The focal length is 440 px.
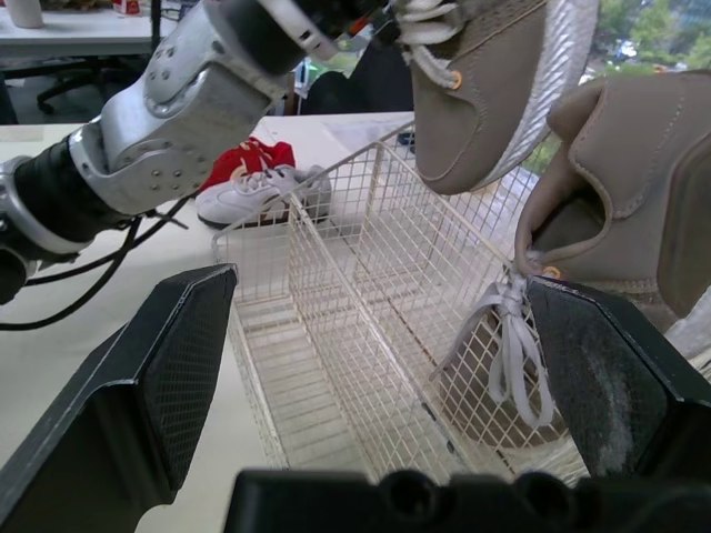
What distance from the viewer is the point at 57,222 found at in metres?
0.240

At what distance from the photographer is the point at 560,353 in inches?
3.40

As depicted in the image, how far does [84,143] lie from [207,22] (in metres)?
0.094

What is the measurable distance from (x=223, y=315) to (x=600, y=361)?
0.075m

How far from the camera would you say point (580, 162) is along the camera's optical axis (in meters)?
0.164

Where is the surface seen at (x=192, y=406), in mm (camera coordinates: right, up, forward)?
(-29, -24, 75)

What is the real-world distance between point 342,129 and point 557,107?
1.965 feet

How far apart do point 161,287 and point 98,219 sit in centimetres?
20.7

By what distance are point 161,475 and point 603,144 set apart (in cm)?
17.3

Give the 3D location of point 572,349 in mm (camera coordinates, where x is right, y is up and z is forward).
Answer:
(41, -16, 82)

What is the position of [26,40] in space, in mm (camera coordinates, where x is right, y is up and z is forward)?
(-675, 462, 873)

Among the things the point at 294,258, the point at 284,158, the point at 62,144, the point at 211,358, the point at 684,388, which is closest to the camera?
the point at 684,388

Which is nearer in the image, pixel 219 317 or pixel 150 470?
pixel 150 470

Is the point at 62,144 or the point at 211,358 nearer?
the point at 211,358

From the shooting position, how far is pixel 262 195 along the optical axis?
19.16 inches

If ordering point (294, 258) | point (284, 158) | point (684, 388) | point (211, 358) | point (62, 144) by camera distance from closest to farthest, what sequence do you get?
point (684, 388) → point (211, 358) → point (62, 144) → point (294, 258) → point (284, 158)

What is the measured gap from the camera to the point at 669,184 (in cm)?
15.8

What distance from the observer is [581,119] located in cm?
17.0

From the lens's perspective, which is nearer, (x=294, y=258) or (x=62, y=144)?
(x=62, y=144)

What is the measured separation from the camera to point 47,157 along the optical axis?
0.767 ft

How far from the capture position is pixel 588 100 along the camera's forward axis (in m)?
0.168

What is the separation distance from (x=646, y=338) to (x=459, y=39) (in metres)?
0.190

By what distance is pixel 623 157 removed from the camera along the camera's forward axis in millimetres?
159
